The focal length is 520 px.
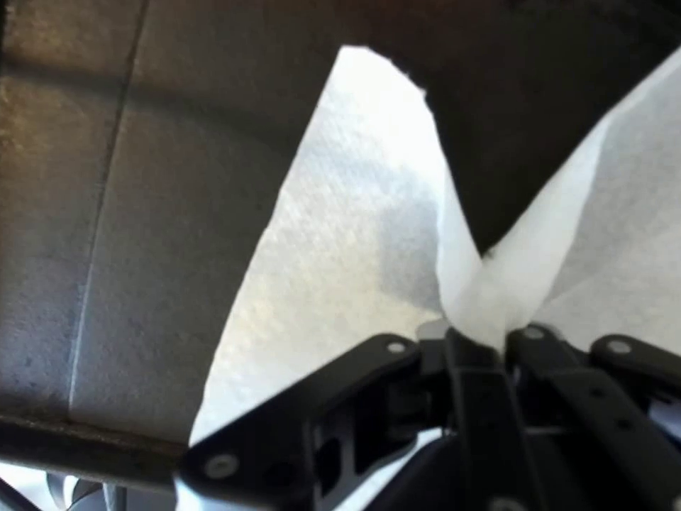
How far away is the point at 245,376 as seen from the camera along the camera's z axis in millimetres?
165

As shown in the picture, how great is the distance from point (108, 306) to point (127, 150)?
0.051 m

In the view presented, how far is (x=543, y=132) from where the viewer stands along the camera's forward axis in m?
0.148

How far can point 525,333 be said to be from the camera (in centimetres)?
12.6

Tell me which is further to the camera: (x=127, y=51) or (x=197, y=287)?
(x=197, y=287)

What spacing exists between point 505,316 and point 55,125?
0.130 metres

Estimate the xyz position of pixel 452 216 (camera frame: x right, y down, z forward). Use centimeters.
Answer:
(3.3, -1.1, 14.9)

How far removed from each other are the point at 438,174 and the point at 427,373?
0.186ft

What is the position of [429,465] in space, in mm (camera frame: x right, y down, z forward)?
(15, 35, 87)

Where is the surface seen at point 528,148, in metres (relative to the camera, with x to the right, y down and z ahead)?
(0.055, -0.031, 0.149)

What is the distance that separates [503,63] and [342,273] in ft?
0.243

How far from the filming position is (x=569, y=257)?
0.152 metres

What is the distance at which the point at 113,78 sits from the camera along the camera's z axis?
0.447ft

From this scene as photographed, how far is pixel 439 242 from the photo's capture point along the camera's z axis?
0.151 m

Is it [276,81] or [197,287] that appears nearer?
[276,81]

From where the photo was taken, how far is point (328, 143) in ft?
0.476

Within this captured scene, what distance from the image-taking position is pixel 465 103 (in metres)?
0.143

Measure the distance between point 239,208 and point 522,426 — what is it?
0.326 ft

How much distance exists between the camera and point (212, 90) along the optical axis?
13.9cm

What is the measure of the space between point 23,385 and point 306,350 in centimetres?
9.6

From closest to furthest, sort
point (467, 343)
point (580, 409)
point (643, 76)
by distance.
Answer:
point (580, 409), point (467, 343), point (643, 76)

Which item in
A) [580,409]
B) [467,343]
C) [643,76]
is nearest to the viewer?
[580,409]
